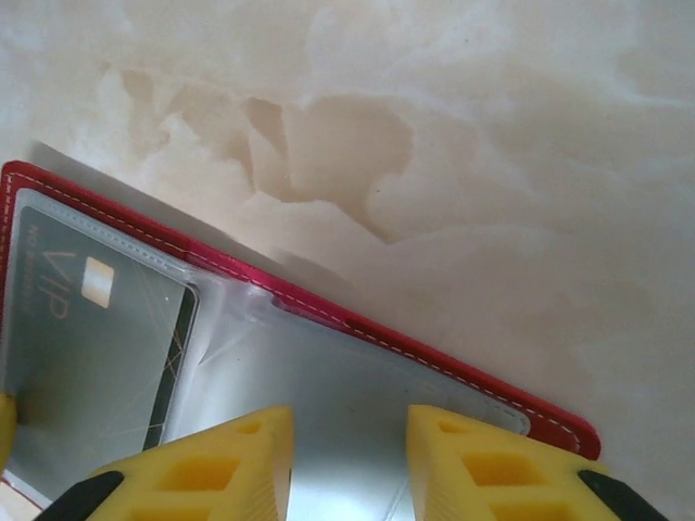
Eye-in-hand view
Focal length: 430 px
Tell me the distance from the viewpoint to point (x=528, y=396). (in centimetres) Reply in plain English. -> Relative to the camera, point (x=528, y=396) sits at a depth of 8.9 cm.
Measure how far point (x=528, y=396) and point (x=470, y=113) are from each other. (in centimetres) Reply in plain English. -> A string stretched from point (x=528, y=396) to point (x=470, y=113) would measure 6.0 cm.
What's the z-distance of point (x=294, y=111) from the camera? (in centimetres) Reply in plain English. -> The depth of point (x=294, y=111) is 9.6 cm.
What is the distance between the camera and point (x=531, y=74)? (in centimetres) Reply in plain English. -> The range from the camera to point (x=531, y=74) is 8.1 cm.
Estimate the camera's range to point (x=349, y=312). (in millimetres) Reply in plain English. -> From the lens, point (x=349, y=312) is about 98 mm away.
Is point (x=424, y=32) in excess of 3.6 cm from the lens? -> yes
